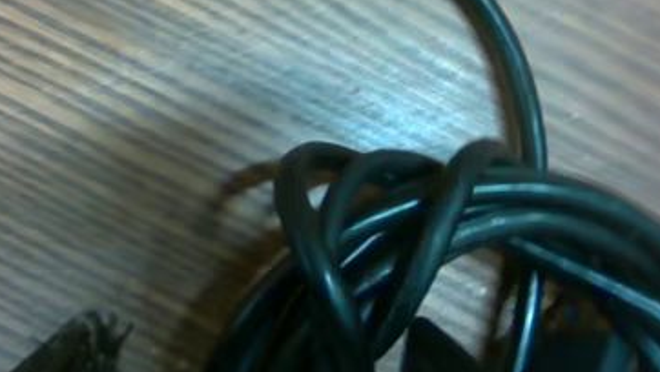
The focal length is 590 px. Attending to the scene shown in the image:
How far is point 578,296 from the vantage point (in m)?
0.13

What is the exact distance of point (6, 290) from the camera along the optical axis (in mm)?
113

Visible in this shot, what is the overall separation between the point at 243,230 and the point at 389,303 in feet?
0.12

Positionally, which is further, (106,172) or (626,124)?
(626,124)

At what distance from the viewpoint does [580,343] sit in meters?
0.13

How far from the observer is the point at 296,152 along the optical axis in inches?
4.72

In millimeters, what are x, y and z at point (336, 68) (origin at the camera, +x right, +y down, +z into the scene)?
(1, -26, 127)

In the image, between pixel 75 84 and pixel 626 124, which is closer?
pixel 75 84

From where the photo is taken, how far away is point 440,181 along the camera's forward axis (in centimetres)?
10.9

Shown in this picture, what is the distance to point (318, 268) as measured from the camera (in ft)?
0.30

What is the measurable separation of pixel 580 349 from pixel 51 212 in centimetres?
10.9

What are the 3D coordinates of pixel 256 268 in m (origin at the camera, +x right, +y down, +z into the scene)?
(-0.015, 0.017, 0.123)

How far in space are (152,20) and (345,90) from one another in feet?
0.14

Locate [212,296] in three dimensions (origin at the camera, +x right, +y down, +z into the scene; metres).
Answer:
(-0.024, 0.022, 0.121)

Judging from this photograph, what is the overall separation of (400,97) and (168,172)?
0.05m

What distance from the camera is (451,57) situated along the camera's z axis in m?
0.13

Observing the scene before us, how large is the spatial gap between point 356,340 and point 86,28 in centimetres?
8.2

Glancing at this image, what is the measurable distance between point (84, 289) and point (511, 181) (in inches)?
3.34

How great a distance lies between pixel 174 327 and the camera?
4.69 inches

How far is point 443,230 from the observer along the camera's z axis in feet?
0.33
